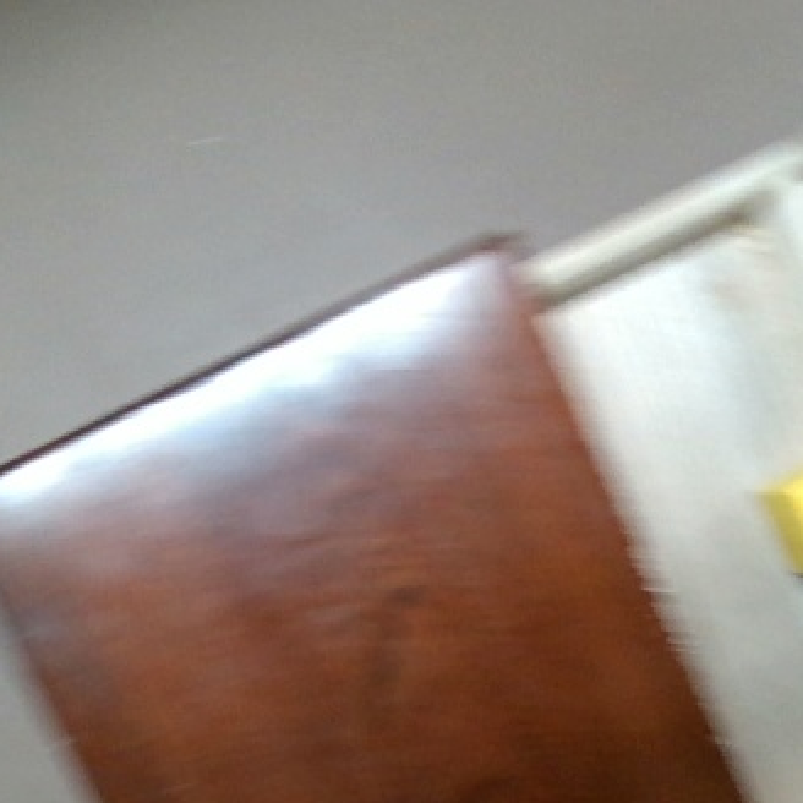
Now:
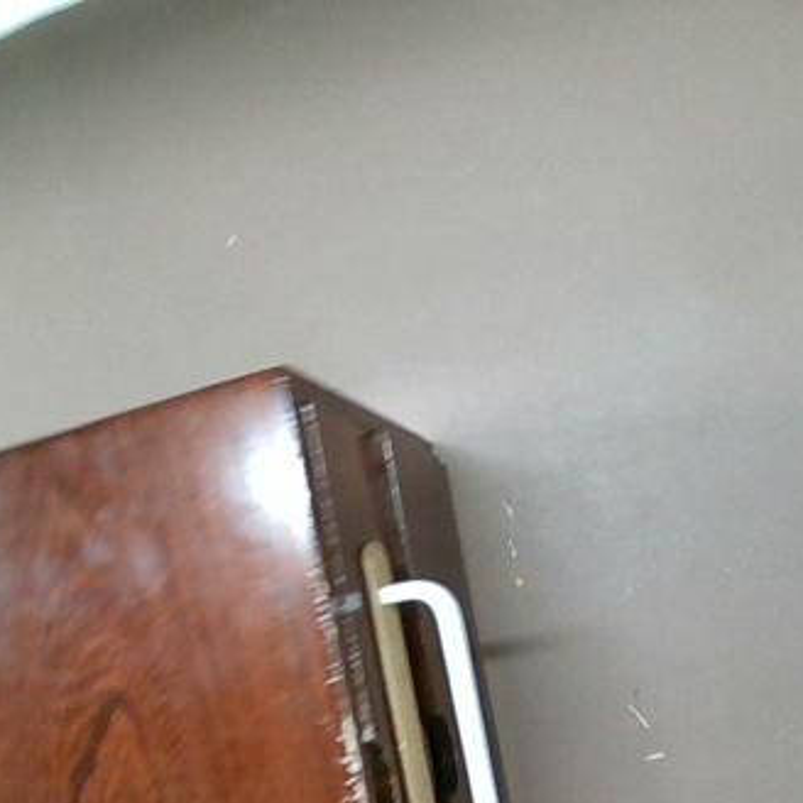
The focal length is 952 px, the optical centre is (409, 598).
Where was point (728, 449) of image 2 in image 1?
hidden
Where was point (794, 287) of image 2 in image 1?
[773, 125]
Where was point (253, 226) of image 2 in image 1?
[237, 127]
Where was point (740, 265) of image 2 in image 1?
[725, 110]
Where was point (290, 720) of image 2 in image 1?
[592, 566]
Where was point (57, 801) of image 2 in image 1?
[361, 712]
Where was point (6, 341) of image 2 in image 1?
out of view
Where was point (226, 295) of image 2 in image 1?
[222, 204]
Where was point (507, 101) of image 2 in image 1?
out of view
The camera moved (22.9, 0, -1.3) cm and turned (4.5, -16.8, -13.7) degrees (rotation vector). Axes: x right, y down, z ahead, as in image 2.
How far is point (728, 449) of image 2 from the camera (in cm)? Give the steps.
In image 1: hidden, so can't triangulate
Depth by eye ≈ 52.1 cm
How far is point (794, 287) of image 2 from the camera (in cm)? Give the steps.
In image 1: (773, 125)
Lens distortion: small
Without the rotation = (773, 125) rotated by (-4.5, 16.8, 13.7) degrees = (1241, 283)
Disparity in x = 1241 - 794 = 447 px
Pixels from centre = 1241 - 409 = 832 px
Depth = (focal length * move right - pixels from centre * move ahead) / disparity = (952 * 22.9 - 832 * (-1.3)) / 447 = (21800.8 - (-1081.6)) / 447 = 22882.4 / 447 = 51.2 cm
